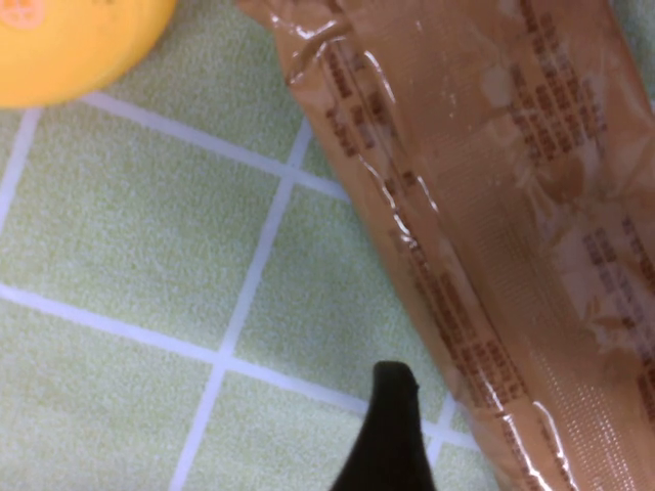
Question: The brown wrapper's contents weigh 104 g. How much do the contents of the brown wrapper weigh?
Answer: 104 g

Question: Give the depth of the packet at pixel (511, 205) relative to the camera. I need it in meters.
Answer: 0.116

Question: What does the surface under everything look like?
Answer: pale green with a white grid

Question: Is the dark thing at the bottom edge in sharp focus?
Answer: No, it's blurry compared with the surface behind it.

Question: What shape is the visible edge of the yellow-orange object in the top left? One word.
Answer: Curved

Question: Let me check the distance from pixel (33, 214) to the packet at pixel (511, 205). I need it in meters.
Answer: 0.089

